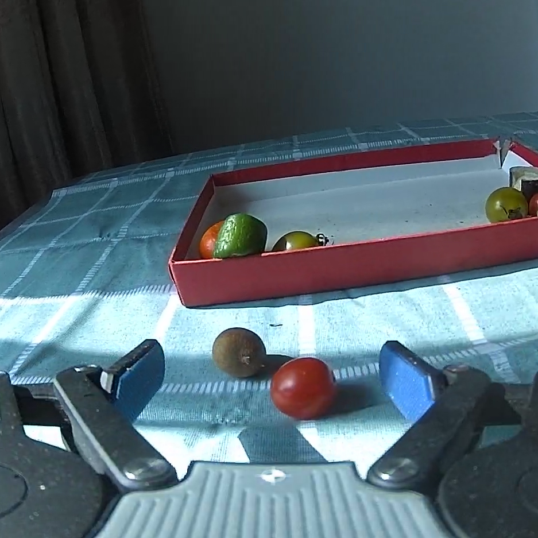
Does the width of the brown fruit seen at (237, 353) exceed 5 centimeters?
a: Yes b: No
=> b
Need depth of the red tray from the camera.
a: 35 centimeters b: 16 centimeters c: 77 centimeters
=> a
